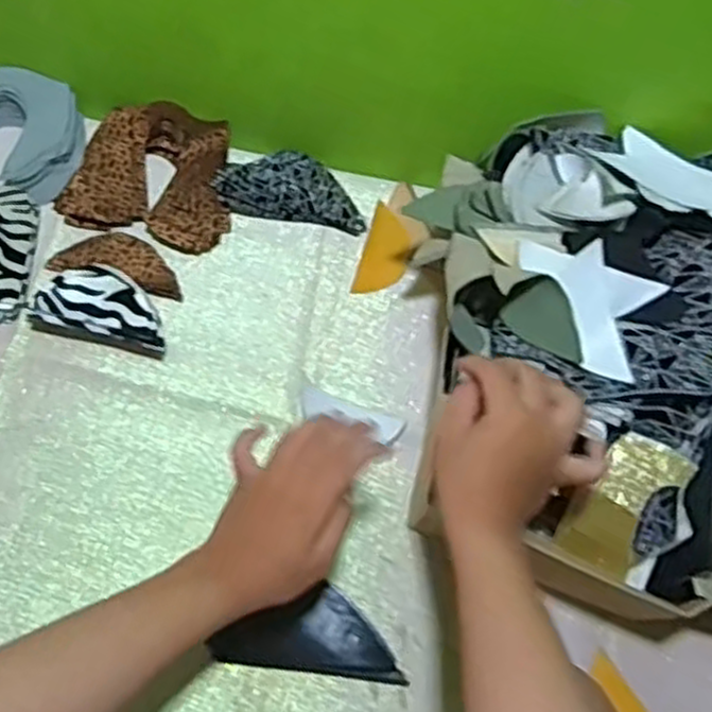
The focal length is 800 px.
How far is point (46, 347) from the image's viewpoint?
0.680 m

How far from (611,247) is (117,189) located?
1.435ft

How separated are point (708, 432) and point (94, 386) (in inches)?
18.73

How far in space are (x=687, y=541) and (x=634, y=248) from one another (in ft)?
0.714

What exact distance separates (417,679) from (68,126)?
0.581 m

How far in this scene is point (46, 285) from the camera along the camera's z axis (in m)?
0.653

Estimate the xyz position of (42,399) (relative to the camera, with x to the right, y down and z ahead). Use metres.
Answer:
(-0.274, 0.037, 0.664)

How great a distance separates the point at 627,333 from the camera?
0.657m

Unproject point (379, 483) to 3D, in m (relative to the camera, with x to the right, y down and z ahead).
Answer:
(0.012, 0.103, 0.703)

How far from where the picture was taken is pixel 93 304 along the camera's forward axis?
0.657 meters

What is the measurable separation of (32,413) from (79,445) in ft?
0.167

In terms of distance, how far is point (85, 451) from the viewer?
25.79 inches

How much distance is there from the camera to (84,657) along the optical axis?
0.412 metres

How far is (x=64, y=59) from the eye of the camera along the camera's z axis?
2.426ft

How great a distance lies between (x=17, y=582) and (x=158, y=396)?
0.616 ft

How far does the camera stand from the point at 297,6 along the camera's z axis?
0.650m

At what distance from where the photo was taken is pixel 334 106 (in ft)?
2.447

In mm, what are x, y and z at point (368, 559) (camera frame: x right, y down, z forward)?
(3, 160, 679)
